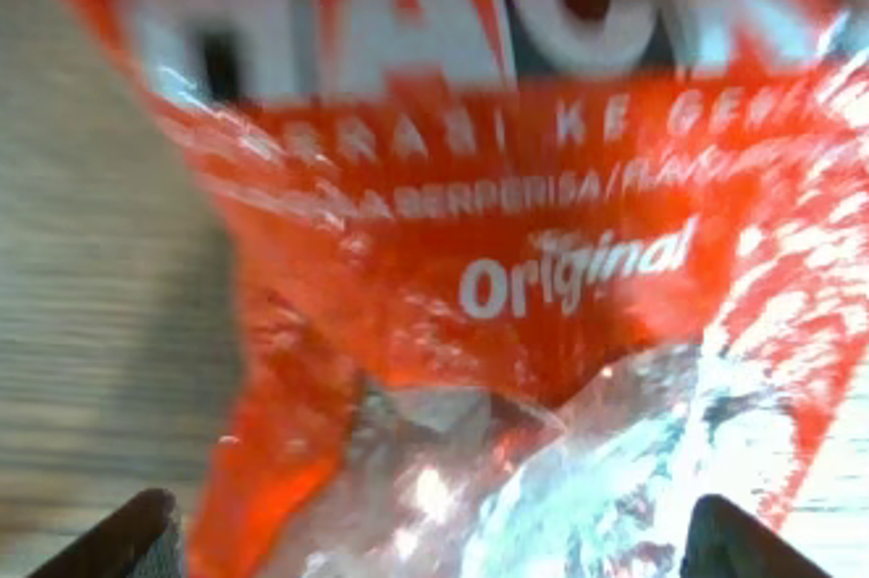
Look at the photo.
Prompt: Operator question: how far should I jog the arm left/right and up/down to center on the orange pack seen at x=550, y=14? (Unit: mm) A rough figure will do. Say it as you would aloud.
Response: Fourteen millimetres to the right, fifty-three millimetres up.

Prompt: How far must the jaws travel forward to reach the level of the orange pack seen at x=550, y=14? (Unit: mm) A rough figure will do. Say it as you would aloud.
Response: Twenty-seven millimetres.

